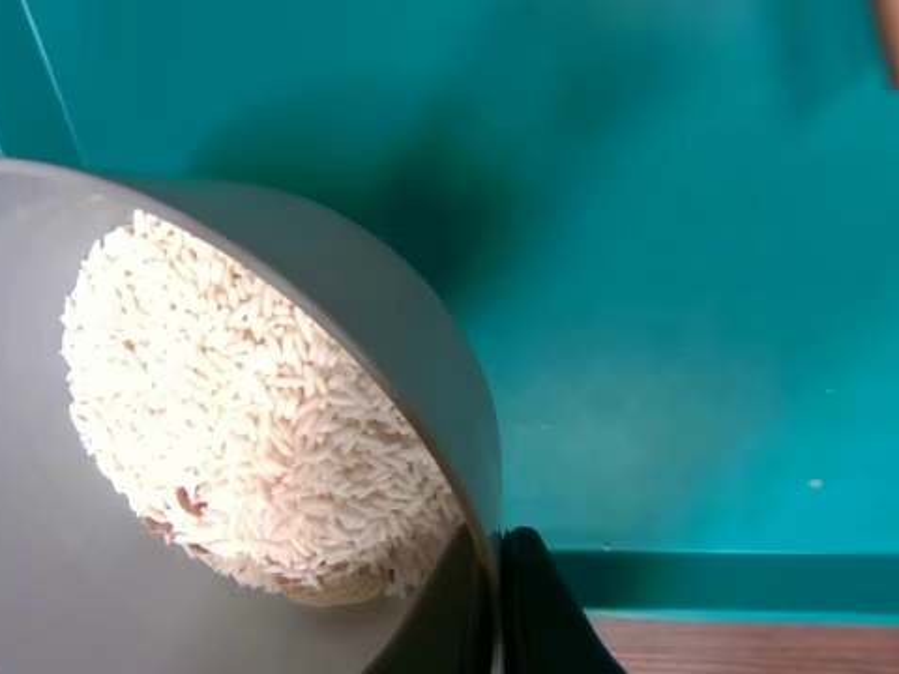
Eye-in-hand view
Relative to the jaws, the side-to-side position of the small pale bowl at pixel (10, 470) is 9.8 cm left.
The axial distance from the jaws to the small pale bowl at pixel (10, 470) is 2.6 cm.
